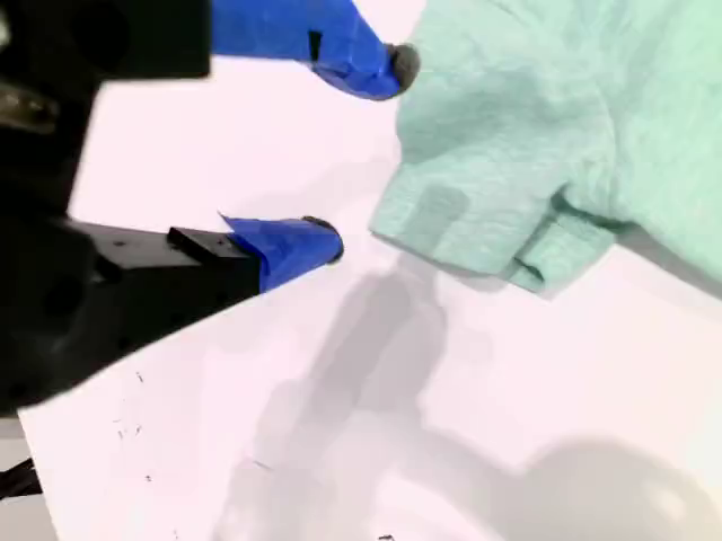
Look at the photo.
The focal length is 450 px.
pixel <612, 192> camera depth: 92 mm
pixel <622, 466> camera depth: 84 mm
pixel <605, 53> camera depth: 98 mm
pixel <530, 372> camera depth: 97 mm
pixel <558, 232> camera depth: 99 mm
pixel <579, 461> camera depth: 89 mm
